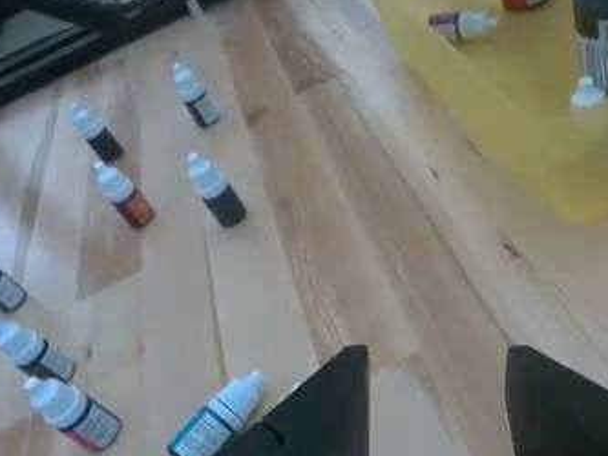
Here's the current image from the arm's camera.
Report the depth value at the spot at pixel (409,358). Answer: Approximately 24.7 centimeters.
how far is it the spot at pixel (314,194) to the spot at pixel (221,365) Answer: Approximately 12.0 centimeters.
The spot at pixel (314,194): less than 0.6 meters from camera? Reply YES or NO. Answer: YES.
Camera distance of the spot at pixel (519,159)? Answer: Approximately 28.0 centimeters.
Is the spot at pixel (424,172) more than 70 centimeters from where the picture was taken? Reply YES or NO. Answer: NO.
